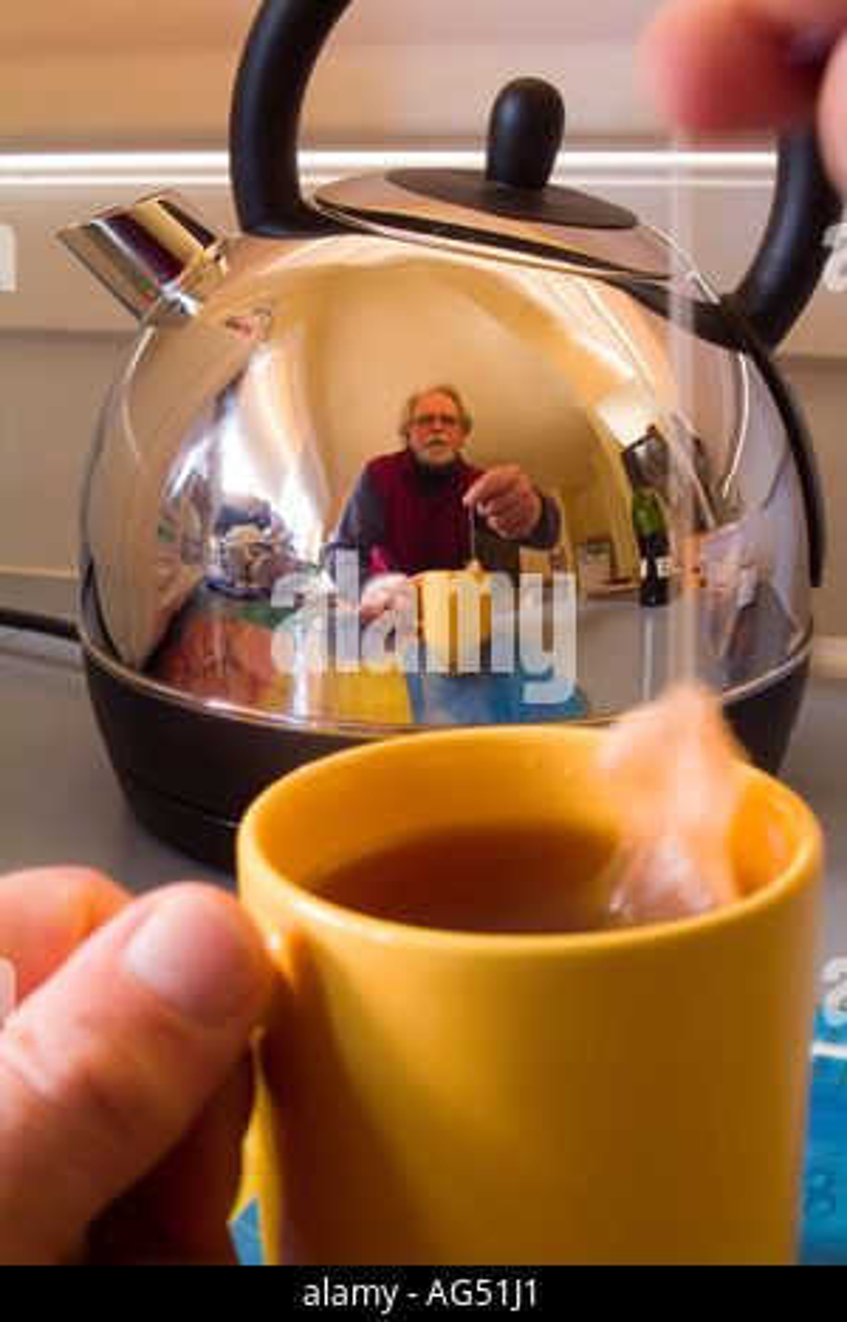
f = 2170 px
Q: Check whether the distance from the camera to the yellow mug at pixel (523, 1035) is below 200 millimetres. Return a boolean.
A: false
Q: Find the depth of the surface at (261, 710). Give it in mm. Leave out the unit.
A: 544
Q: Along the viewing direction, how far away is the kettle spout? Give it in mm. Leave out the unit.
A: 621
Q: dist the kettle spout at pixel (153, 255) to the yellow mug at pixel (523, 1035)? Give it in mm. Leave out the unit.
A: 359
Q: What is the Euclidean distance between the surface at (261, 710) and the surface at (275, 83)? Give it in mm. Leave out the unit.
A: 164
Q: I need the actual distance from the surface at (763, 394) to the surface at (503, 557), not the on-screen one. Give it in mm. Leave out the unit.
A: 100
